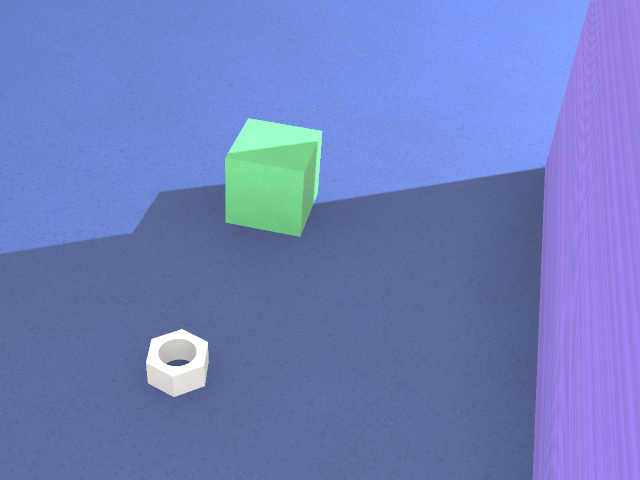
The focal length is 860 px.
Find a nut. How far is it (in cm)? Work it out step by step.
Pixel: (177, 350)
Endpoints: (175, 331), (179, 394)
Size in the image = √((179 − 175)² + (394 − 331)²) = 63 px
True size ≈ 2.2 cm
Distance from the camera = focal length × true size / size in the image = 860 × 2.2 / 63 = 30.0 cm
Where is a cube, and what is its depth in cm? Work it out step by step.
Pixel: (272, 176)
Endpoints: (262, 229), (280, 124)
Size in the image = √((280 − 262)² + (229 − 124)²) = 107 px
True size ≈ 4.5 cm
Distance from the camera = focal length × true size / size in the image = 860 × 4.5 / 107 = 36.2 cm
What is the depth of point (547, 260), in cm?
33.7
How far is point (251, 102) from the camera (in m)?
0.445
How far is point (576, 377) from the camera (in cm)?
23.0
